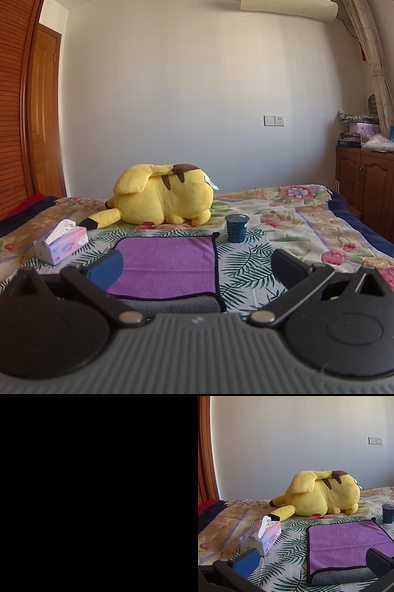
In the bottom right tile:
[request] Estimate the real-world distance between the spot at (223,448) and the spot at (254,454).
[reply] 0.41 m
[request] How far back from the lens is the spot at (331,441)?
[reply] 1.67 m
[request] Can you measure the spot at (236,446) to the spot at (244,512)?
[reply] 1.18 m
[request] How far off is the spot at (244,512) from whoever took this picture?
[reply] 0.86 m
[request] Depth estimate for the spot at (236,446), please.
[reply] 1.76 m
